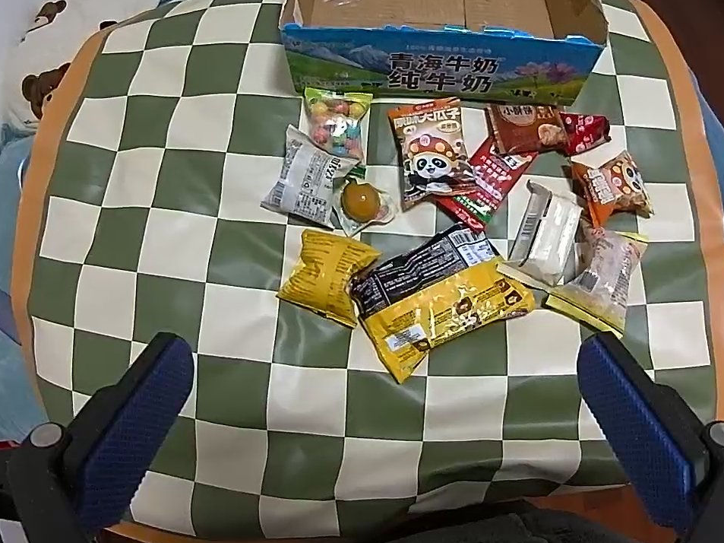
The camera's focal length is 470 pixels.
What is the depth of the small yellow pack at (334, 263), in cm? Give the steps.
Actual span ≈ 8.3 cm
Opposite edges: (316, 312), (345, 237)
Apparent span = √((345 - 316)² + (312 - 237)²) = 80 px
Depth = focal length · actual span / apparent span = 470 · 8.3 / 80 = 48.8 cm
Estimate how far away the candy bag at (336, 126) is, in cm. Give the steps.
Actual span ≈ 6.8 cm
Opposite edges: (305, 123), (366, 130)
Apparent span = √((366 - 305)² + (130 - 123)²) = 61 px
Depth = focal length · actual span / apparent span = 470 · 6.8 / 61 = 52.4 cm
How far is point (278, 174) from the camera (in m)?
0.50
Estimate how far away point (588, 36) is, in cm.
48.4
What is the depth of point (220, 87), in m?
0.53
